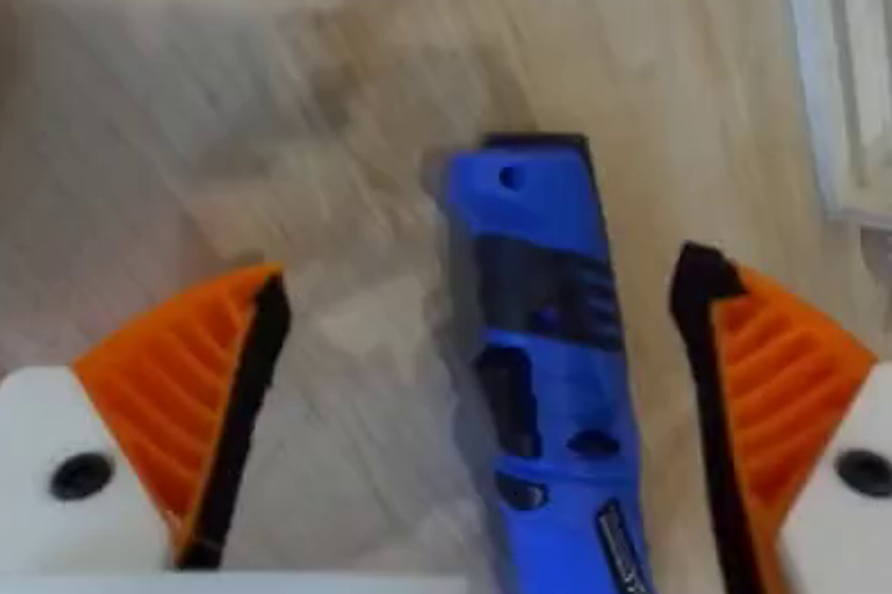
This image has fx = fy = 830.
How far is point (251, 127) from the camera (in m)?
0.212
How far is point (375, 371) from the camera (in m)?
0.249
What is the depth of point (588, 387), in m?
0.230
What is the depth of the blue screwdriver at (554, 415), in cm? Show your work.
Real size ≈ 4.0 cm
Opposite edges: (491, 425), (630, 404)
Size in the image = √((630 − 491)² + (425 − 404)²) = 141 px
Depth = focal length × real size / size in the image = 830 × 4.0 / 141 = 23.5 cm
